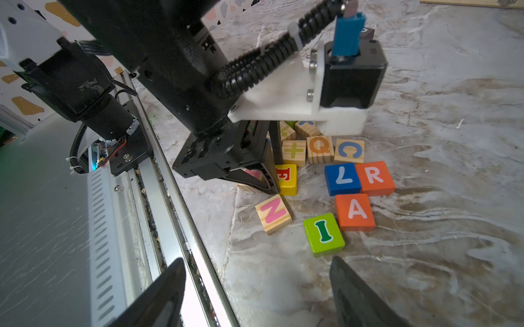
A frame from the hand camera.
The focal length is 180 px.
<question>The blue block at pixel (x=342, y=181) sits on which side of the fingers, left or right? Answer in a sentence.</question>
<answer>I'd say right.</answer>
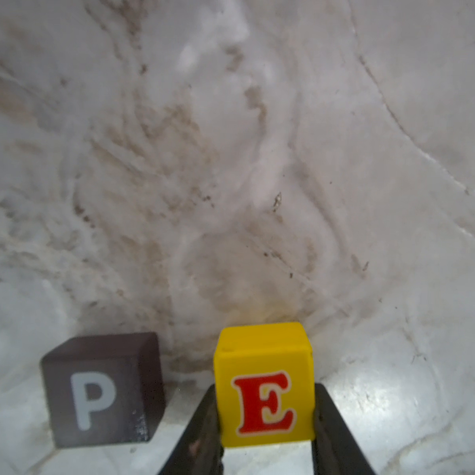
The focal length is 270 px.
<question>The block at pixel (x=102, y=373) sits on which side of the fingers, left or right? Answer in a sentence.</question>
<answer>I'd say left.</answer>
